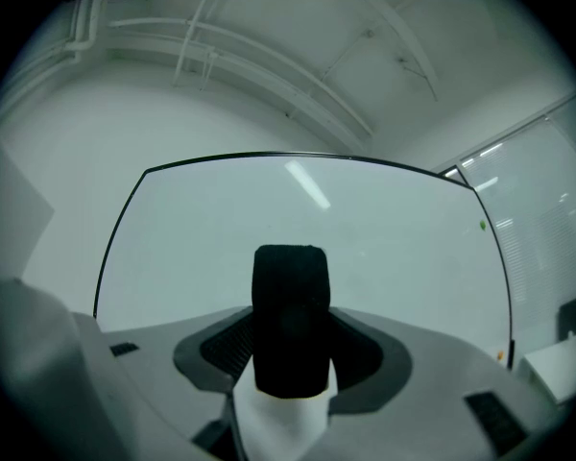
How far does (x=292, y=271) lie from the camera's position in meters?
0.092

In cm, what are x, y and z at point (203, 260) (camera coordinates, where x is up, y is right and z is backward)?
(-5.0, -14.2, -22.1)

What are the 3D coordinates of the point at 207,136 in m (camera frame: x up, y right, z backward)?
(0.706, -0.607, -0.909)

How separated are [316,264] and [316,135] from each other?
231.3 cm

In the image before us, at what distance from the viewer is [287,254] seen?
0.317ft

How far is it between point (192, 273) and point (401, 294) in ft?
1.140

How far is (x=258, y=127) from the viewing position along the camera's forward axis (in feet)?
4.157

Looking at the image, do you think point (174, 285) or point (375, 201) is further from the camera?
point (375, 201)

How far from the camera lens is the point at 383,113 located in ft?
5.026

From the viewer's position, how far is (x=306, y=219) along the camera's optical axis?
0.251 meters

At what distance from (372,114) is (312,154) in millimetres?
2273

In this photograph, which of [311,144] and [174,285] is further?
[311,144]

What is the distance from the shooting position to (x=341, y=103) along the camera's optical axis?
1.402 metres

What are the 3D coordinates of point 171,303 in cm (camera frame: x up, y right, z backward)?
(-12.0, -19.4, -18.7)

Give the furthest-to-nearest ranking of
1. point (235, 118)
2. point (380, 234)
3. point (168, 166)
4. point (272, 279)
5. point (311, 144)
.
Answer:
point (311, 144)
point (235, 118)
point (168, 166)
point (380, 234)
point (272, 279)

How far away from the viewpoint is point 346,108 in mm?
1452

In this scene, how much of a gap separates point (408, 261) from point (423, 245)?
0.062 metres

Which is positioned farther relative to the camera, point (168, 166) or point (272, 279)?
point (168, 166)

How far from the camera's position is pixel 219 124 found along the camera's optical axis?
1.004 meters

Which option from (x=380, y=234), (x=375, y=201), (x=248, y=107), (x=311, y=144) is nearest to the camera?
(x=380, y=234)

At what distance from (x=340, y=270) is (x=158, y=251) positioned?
333 millimetres

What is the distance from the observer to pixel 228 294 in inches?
7.78

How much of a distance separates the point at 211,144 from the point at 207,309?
1.135 metres
